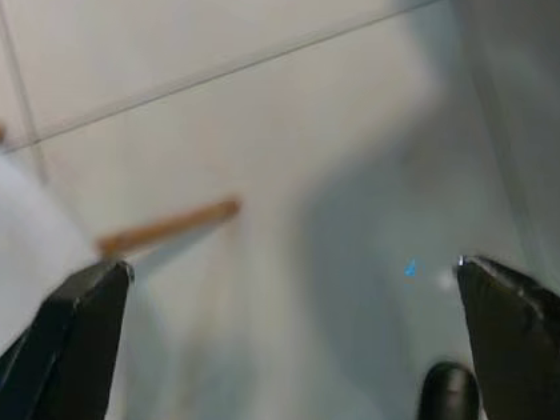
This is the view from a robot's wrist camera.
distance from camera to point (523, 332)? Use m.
0.087 m
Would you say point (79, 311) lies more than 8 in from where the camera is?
no
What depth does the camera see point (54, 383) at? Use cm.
7.2 cm
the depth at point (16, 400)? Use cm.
6.7 cm
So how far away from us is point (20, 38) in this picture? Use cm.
77.9 cm
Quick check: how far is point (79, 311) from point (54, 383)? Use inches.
0.5 in
